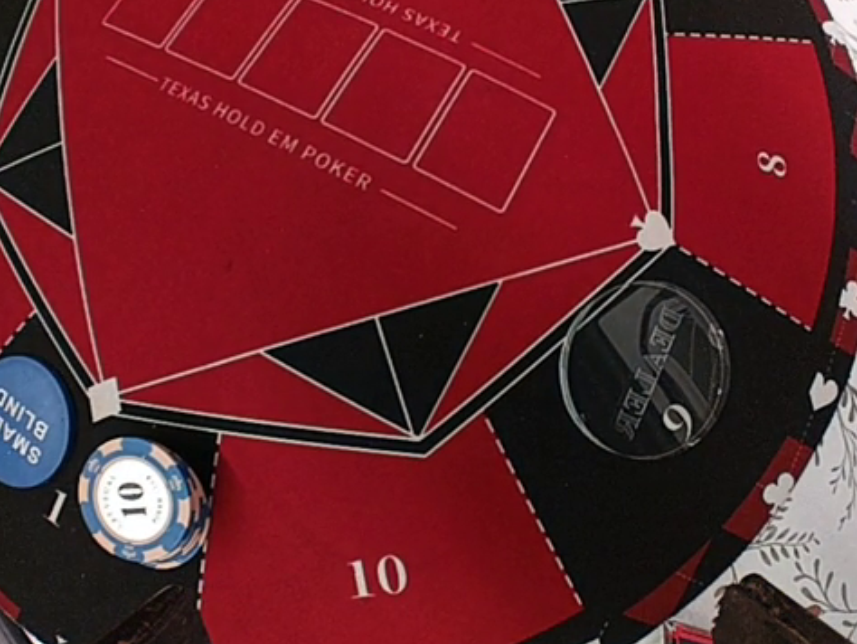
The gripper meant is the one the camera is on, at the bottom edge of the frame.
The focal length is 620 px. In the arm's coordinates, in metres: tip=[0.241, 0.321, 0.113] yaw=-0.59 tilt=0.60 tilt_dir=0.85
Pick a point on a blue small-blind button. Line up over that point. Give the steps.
Blue small-blind button: at (22, 420)
Where the gripper would land: (434, 519)
Error right in the picture: about -0.148 m
Error up in the picture: about 0.029 m
Picture right, in the arm's axes = (cos(yaw), sin(yaw)) = (cos(-0.59), sin(-0.59)) = (0.831, -0.556)
Picture up, in the arm's axes = (-sin(yaw), cos(yaw)) = (0.556, 0.831)
Move = error right * picture right + error up * picture up = -0.148 * (0.831, -0.556) + 0.029 * (0.556, 0.831) = (-0.107, 0.106) m
Target = tip + move = (0.241, 0.321) + (-0.107, 0.106) = (0.134, 0.427) m
Distance to move = sqrt((-0.107)^2 + 0.106^2) = 0.151 m
Lined up before moving (within 0.02 m)? 0.151 >= 0.02, so no
